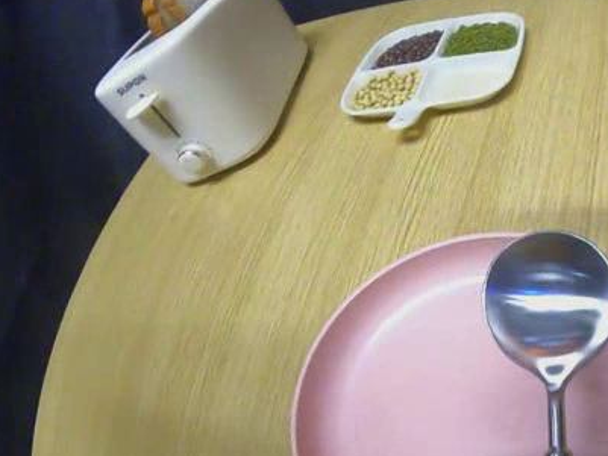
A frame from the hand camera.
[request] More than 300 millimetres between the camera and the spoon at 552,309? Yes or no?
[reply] No.
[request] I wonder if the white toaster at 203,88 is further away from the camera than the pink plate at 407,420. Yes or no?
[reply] Yes.
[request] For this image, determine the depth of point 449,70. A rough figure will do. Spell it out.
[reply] Four hundred twenty-eight millimetres.
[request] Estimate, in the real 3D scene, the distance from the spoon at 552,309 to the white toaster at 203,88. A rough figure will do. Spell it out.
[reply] Three hundred eighty-three millimetres.
